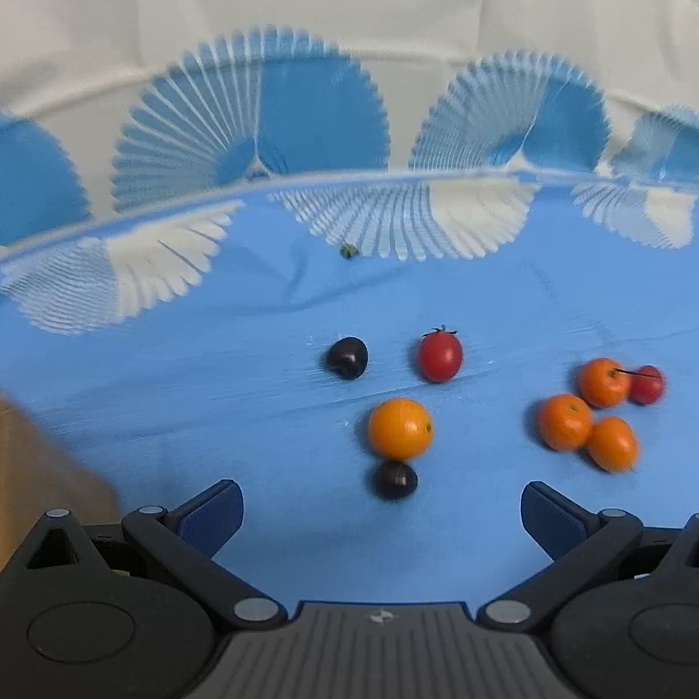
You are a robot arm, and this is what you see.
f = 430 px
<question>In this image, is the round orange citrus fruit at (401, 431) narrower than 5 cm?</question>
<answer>Yes.</answer>
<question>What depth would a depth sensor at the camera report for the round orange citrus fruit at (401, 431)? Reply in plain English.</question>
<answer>The round orange citrus fruit at (401, 431) has a depth from the camera of 23.7 cm.</answer>
